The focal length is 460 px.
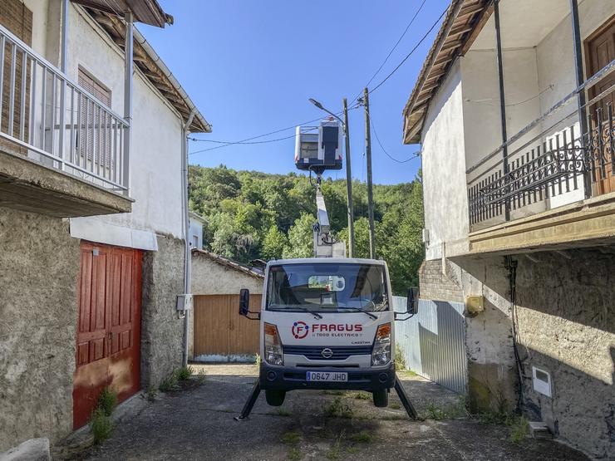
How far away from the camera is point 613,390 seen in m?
4.98

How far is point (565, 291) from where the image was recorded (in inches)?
230

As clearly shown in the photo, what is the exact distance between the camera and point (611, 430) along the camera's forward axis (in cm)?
498

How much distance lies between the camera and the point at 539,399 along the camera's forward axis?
6418 mm

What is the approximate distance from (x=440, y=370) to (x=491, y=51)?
640 cm

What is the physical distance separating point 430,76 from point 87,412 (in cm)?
800

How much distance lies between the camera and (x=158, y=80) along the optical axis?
8.70 meters

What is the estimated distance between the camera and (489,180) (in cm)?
690

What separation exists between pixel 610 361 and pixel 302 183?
5481 centimetres

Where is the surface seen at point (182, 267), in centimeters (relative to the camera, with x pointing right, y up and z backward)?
(-275, -82, -1014)

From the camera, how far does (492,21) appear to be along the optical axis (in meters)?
7.16

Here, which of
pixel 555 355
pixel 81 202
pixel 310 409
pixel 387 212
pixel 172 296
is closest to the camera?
pixel 81 202

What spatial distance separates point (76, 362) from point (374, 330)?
4.03 meters

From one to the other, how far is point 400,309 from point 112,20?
32.8ft

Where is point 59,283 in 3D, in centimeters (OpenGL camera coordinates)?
(-305, -65, -567)

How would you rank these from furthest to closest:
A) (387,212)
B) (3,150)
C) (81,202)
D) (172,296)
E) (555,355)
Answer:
1. (387,212)
2. (172,296)
3. (555,355)
4. (81,202)
5. (3,150)

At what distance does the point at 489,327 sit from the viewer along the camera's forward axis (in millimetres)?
7285

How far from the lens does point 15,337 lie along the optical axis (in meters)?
4.88

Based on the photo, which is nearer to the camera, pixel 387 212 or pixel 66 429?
pixel 66 429

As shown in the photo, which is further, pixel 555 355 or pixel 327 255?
pixel 327 255

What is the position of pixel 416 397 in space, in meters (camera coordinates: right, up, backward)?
(2.04, -3.12, -8.60)

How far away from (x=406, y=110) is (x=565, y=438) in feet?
23.7

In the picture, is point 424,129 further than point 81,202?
Yes
